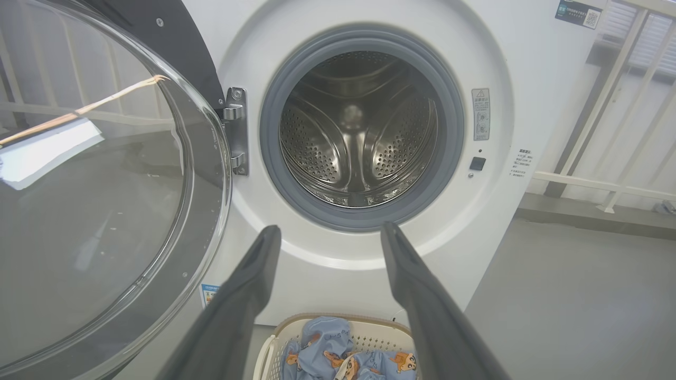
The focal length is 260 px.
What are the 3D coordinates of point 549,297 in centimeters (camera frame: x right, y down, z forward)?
(71.1, 32.3, 85.7)

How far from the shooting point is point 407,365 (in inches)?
17.92

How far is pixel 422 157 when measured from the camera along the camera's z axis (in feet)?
1.573

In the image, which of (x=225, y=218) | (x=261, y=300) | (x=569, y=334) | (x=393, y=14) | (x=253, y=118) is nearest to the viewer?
(x=261, y=300)

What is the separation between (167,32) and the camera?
25.1 cm

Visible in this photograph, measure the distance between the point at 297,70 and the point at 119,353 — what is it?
0.385 metres

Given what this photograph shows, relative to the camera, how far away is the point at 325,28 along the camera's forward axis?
0.359m

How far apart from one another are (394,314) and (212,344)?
23.27 inches

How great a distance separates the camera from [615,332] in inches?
29.04

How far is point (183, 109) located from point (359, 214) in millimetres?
344

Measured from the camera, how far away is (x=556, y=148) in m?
1.334

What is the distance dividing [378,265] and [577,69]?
44.8 centimetres

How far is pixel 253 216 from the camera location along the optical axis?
0.484 m

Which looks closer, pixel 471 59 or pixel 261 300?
pixel 261 300

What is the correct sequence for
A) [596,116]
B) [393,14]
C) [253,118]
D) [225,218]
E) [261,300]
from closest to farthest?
[261,300] < [225,218] < [393,14] < [253,118] < [596,116]

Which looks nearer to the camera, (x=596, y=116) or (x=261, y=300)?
(x=261, y=300)

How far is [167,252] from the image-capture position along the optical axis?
31.2cm

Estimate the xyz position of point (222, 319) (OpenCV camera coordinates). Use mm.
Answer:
(-30, 31, 67)

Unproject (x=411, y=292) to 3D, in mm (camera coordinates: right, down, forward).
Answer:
(21, 26, 75)

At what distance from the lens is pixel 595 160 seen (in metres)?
1.311

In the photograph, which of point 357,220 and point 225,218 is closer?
point 225,218

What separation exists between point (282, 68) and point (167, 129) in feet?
0.627

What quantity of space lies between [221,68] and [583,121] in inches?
65.92
